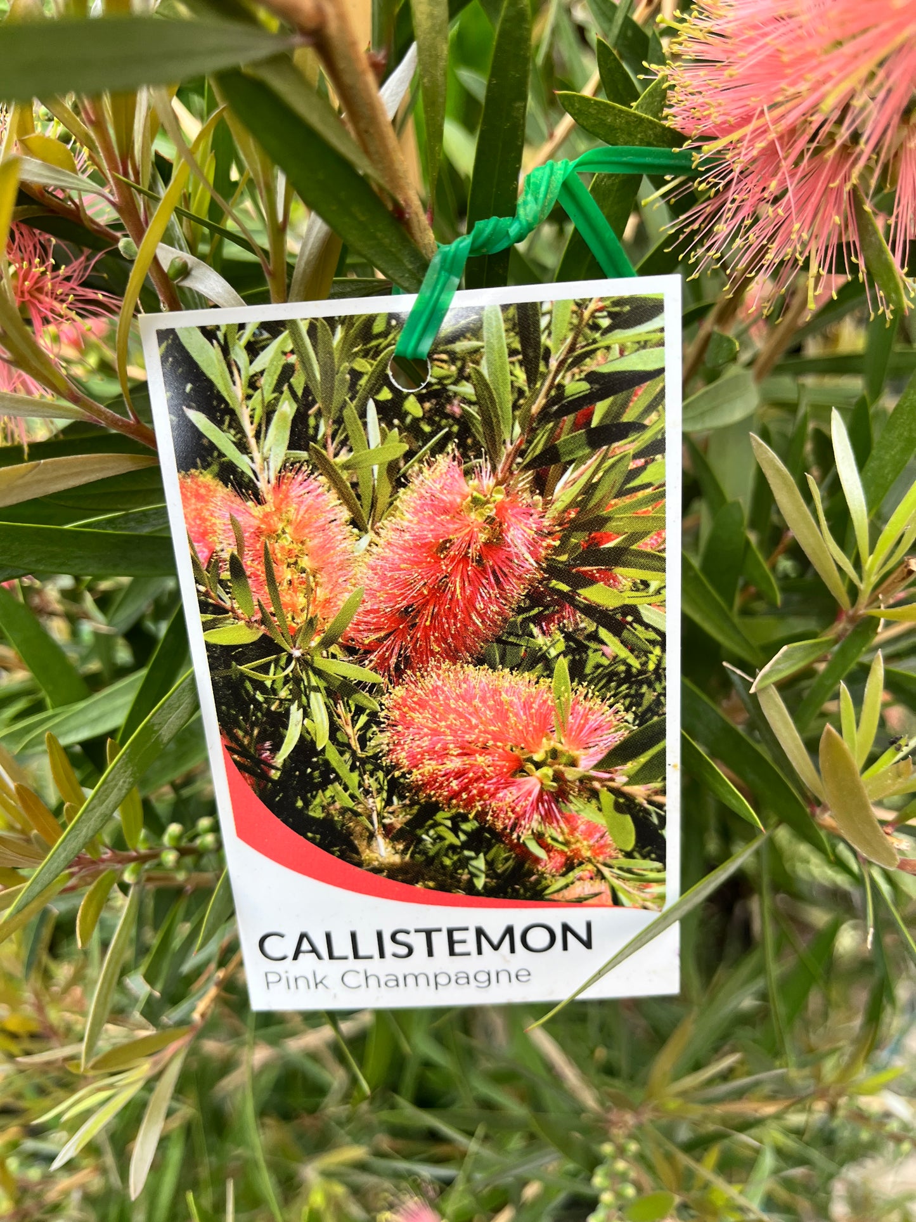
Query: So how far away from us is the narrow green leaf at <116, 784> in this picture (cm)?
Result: 16 centimetres
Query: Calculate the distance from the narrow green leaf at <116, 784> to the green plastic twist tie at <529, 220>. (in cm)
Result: 12 centimetres
